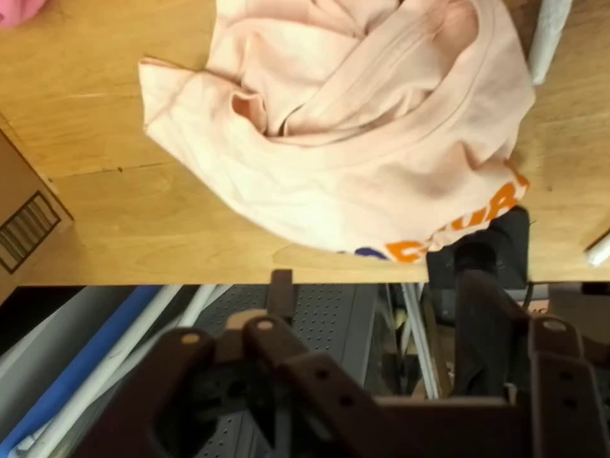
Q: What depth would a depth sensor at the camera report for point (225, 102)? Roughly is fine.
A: roughly 301 mm
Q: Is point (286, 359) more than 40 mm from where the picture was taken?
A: yes
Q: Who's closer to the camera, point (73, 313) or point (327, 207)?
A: point (327, 207)
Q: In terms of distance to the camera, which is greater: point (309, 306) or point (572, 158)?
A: point (309, 306)
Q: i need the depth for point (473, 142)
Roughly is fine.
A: roughly 272 mm
